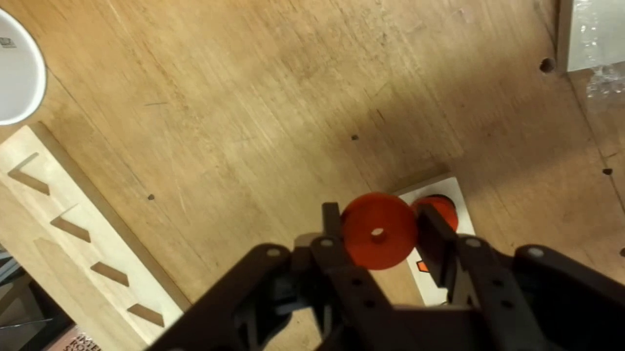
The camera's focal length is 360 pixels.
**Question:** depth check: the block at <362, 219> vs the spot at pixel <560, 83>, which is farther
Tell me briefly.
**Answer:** Probably the spot at pixel <560, 83>.

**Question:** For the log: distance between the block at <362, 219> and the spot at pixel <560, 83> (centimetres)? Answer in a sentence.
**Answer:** My estimate is 17.9 centimetres.

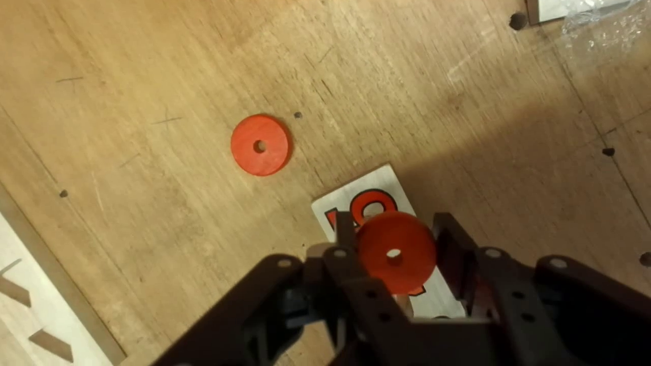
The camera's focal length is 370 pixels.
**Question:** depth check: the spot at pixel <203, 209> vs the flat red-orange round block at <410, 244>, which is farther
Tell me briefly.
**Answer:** Probably the spot at pixel <203, 209>.

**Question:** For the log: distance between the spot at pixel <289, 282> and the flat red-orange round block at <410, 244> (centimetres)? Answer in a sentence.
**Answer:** My estimate is 6.6 centimetres.

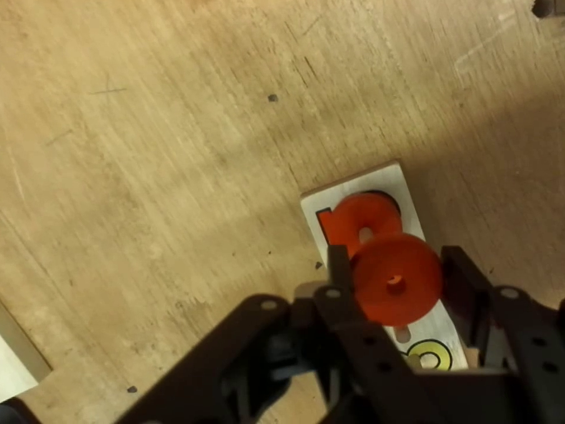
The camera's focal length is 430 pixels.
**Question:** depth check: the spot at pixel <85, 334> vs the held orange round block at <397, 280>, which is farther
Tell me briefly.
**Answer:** Probably the spot at pixel <85, 334>.

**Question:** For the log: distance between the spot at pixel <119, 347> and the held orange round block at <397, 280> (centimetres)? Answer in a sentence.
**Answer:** My estimate is 18.5 centimetres.

